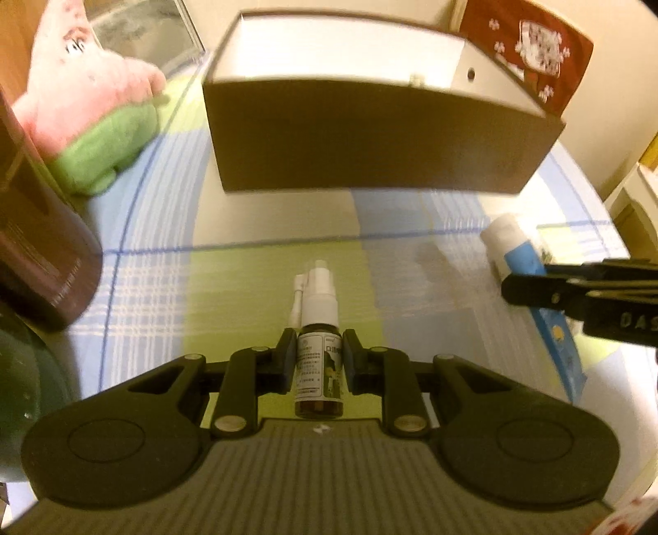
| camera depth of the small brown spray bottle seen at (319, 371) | 117 mm |
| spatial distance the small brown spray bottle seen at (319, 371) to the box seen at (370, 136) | 192 mm |
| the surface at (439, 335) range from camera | 224 mm |
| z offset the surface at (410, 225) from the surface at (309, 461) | 229 mm |
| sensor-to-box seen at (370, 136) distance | 234 mm |
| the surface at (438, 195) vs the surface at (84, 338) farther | the surface at (438, 195) |
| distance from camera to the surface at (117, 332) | 200 mm |
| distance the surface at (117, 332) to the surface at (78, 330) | 44 mm |
